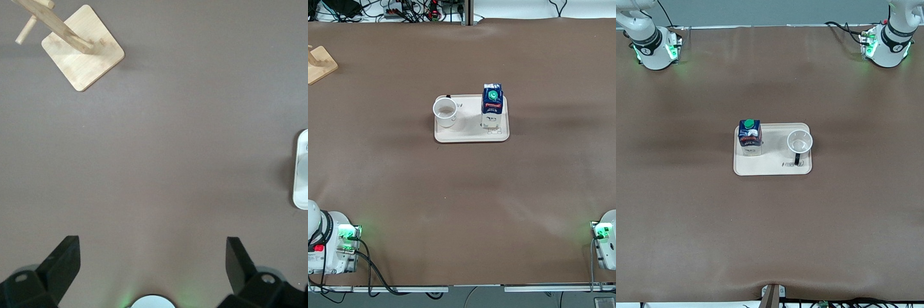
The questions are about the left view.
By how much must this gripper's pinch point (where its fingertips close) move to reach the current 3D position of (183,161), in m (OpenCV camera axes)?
(0.080, -0.044, 0.508)

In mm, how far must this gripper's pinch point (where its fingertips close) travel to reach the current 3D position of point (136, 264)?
612

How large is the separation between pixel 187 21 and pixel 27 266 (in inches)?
32.13

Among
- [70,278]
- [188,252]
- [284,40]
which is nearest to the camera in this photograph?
[70,278]

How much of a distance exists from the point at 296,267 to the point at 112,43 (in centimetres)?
79.5

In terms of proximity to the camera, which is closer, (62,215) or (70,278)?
(70,278)

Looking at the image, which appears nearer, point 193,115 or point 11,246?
point 193,115

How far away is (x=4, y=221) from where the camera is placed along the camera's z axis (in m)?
0.733

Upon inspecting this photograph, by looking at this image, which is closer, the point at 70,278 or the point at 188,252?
the point at 70,278

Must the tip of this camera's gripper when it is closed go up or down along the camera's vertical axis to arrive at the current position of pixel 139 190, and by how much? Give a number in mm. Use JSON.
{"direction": "down", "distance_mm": 38}

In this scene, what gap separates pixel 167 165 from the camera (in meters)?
0.677

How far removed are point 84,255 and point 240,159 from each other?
0.520 meters

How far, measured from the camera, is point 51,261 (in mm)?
123

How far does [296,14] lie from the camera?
60.5cm

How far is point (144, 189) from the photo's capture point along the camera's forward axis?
0.690 meters

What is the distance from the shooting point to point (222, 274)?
2.299 ft

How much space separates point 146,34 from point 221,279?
27.84 inches

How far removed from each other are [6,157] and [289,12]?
841 millimetres

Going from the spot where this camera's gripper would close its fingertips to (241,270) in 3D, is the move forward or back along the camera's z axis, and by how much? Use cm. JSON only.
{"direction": "back", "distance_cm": 5.0}

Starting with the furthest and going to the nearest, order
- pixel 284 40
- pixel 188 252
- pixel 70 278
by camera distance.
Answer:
1. pixel 188 252
2. pixel 284 40
3. pixel 70 278

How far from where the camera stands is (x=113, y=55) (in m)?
0.646

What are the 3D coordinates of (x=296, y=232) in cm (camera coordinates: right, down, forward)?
(40.1, 22.1, 66.9)

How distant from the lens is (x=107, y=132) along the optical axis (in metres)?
0.680

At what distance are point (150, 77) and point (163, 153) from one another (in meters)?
0.202

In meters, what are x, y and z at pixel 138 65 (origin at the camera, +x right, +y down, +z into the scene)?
(-0.040, -0.231, 0.652)

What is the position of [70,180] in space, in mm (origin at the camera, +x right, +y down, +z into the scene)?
(-232, 72, 703)

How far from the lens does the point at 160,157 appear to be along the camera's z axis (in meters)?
0.676
